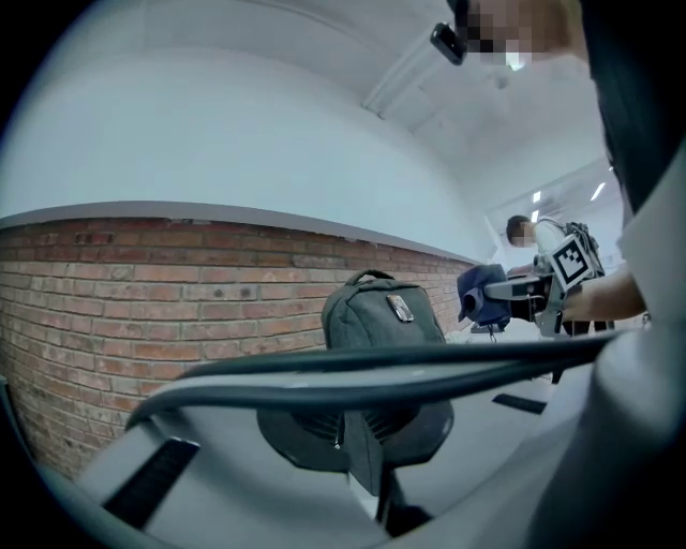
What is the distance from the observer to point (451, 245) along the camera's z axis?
1.086 metres

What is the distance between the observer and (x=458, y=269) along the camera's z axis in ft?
4.665

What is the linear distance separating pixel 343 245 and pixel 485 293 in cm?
57.0

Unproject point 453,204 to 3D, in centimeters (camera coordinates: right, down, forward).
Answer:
(111.6, -70.5, 139.4)

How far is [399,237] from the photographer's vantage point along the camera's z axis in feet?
2.398

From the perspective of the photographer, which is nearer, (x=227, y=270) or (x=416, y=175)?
(x=227, y=270)

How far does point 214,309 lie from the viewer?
398 mm

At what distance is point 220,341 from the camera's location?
38.3cm

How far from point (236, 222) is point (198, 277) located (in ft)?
0.682

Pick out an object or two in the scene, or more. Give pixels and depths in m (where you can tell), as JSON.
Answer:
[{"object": "backpack", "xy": [386, 314], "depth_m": 0.299}, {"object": "cloth", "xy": [493, 311], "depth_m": 0.228}, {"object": "black cable", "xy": [355, 358]}]

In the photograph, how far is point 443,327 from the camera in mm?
1023

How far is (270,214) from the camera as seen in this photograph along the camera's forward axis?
450mm

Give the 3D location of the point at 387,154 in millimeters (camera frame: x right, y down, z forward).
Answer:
(271, -751, 873)

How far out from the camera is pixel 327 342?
9.96 inches

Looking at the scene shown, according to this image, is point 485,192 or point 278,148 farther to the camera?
point 485,192

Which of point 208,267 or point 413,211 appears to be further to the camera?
point 413,211

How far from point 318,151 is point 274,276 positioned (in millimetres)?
524

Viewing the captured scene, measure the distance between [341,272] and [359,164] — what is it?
20.65 inches
